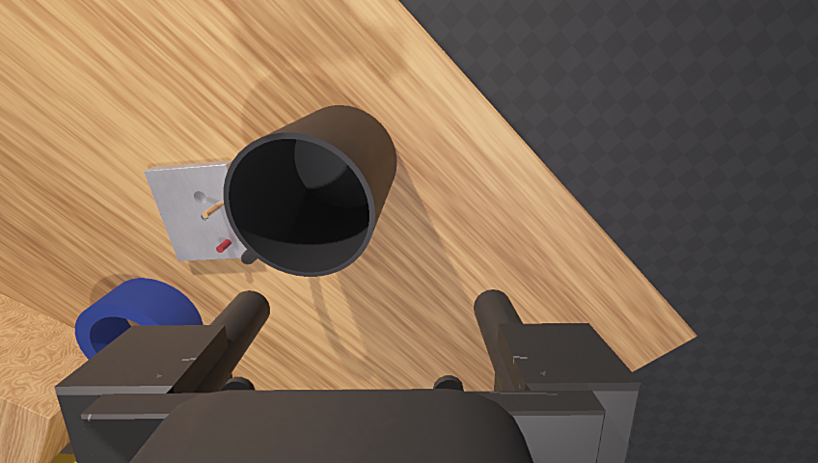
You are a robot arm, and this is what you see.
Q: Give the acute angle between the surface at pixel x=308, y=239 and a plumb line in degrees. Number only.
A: 0
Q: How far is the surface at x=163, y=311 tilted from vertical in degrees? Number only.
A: 0
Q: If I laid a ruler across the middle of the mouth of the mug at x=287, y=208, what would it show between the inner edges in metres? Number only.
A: 0.088
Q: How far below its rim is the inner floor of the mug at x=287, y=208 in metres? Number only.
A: 0.118
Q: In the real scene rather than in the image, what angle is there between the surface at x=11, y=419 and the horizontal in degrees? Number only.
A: 0
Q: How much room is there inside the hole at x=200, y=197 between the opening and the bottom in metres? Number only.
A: 0.006
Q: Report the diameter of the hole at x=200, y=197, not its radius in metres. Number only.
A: 0.012
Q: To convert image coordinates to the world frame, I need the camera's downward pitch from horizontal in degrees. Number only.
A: 65
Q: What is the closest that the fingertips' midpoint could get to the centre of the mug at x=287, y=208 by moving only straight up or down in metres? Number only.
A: 0.070
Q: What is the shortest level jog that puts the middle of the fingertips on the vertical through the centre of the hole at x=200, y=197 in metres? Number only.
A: 0.207
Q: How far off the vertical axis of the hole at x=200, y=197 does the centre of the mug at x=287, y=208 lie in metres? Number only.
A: 0.138
